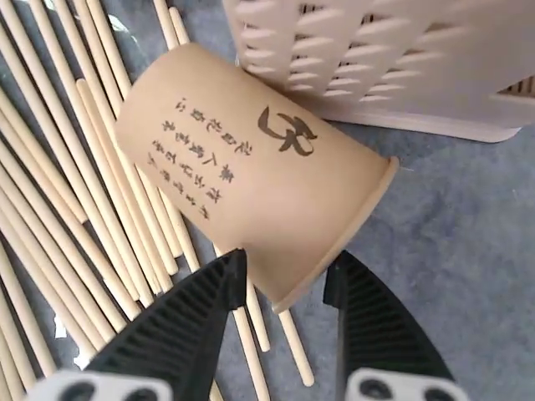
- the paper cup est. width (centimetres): 6.0
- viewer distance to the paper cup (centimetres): 12.3
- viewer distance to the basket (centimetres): 11.6
